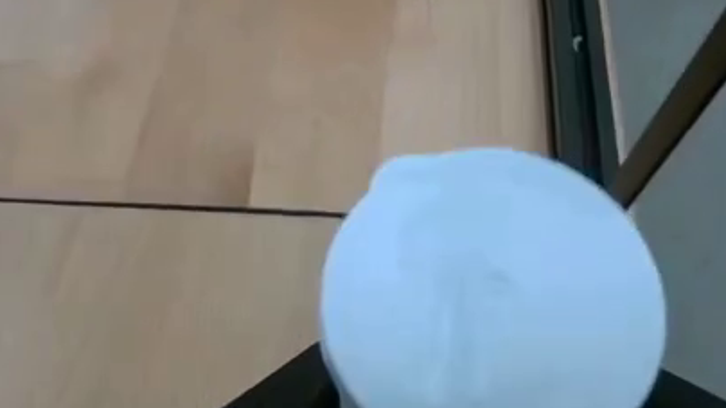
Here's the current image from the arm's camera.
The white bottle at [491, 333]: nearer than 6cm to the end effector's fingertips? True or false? True
